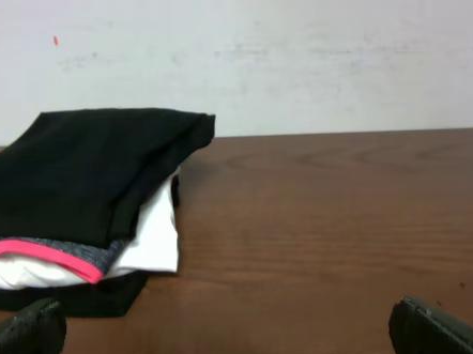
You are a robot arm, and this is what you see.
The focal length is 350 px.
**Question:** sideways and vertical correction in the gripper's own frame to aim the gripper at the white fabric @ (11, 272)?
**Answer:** It's 18.1 cm to the left and 11.2 cm down in the gripper's frame.

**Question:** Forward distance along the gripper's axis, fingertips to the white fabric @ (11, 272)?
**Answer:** About 15.7 cm, forward only.

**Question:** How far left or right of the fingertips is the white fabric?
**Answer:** I'd say 18.1 cm to the left.

